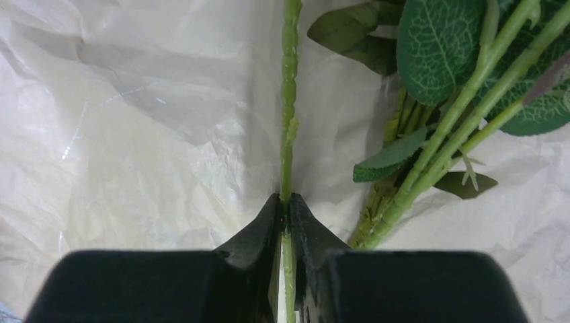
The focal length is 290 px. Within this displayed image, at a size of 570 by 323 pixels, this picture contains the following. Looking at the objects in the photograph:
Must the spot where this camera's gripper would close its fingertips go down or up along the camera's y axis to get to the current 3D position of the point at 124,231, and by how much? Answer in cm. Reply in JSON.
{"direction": "down", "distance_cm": 2.6}

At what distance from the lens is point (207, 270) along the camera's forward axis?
3.2 centimetres

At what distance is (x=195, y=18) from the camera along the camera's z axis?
0.124m

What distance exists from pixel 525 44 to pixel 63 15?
173mm

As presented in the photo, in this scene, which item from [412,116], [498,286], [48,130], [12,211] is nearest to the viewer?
[498,286]

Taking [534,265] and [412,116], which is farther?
[534,265]

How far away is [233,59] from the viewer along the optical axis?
0.418 ft

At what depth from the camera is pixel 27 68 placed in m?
0.140

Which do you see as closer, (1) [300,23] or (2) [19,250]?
(1) [300,23]

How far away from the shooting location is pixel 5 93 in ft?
0.482

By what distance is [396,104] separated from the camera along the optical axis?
0.113m

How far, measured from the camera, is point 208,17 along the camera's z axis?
0.123m

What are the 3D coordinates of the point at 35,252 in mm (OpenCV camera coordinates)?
(-199, 69, 227)

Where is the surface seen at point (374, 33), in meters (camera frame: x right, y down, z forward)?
(0.031, -0.047, 0.104)

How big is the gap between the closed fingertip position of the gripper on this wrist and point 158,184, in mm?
74

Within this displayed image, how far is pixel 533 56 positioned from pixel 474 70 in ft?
0.051

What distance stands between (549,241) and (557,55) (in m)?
0.097

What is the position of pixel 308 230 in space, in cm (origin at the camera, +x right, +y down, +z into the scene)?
(0.7, 2.1, 9.5)

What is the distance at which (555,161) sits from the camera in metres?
0.117

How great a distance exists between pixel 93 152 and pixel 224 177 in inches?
3.22

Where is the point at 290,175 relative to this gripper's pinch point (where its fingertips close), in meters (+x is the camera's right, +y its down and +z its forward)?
(0.002, -0.013, -0.009)

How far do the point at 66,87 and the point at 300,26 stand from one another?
0.120 m

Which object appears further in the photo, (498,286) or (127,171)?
(127,171)

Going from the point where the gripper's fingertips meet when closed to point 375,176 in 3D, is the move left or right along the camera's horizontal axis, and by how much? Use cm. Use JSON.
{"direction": "right", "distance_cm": 3.5}

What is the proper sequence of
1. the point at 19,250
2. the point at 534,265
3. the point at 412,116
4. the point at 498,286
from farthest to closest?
1. the point at 19,250
2. the point at 534,265
3. the point at 412,116
4. the point at 498,286

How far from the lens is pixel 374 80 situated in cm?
11.7

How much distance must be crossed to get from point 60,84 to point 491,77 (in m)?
0.184
